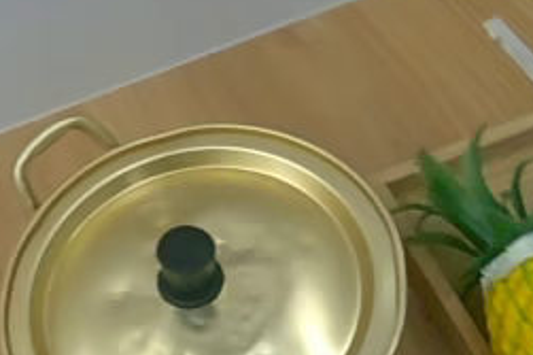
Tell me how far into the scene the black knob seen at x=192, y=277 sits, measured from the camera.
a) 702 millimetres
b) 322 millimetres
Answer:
b
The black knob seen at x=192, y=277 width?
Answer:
24 millimetres
